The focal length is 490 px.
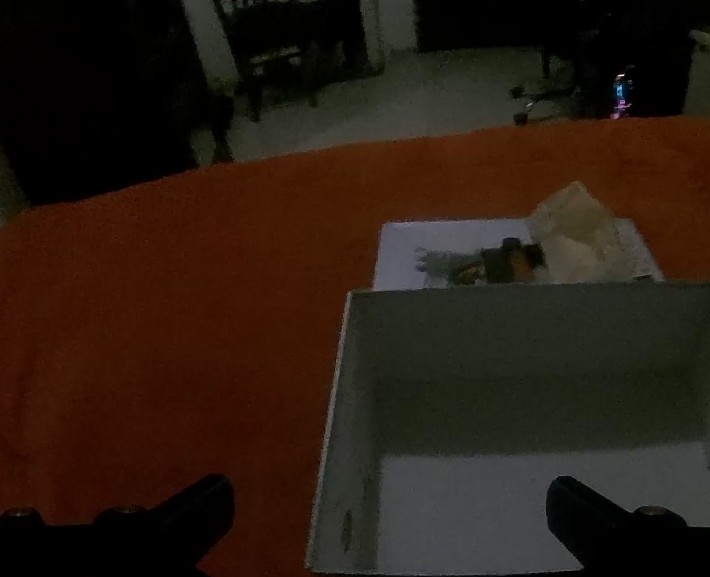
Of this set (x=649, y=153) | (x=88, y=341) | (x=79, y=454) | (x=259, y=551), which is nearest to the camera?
(x=259, y=551)

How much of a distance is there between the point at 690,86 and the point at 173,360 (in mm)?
1440

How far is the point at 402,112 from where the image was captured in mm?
1987

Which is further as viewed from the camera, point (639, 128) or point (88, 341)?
point (639, 128)

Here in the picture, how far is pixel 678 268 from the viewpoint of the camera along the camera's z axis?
540 mm

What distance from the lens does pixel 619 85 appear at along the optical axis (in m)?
1.356

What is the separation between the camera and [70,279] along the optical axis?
0.675 meters

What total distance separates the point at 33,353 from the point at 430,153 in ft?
2.137

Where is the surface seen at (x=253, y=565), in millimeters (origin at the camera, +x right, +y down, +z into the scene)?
(-87, 220, 354)

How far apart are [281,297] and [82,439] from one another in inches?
11.12

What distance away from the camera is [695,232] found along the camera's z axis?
0.588 m

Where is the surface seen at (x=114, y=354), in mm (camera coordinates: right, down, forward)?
(-295, 70, 557)

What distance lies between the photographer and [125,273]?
664 millimetres

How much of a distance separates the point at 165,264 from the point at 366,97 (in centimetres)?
171.2

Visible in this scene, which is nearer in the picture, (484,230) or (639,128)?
(484,230)

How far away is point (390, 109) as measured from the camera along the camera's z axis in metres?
2.012

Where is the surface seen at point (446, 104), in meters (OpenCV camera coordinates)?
(0.368, -0.788, 1.987)

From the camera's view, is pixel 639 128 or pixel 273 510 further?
pixel 639 128

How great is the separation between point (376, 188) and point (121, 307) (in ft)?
1.282

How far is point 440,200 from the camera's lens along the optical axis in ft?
2.212

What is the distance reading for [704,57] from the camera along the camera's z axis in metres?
1.006

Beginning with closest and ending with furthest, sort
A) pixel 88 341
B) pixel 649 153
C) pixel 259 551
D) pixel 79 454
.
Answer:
pixel 259 551
pixel 79 454
pixel 88 341
pixel 649 153

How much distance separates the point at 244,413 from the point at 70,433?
0.695 feet
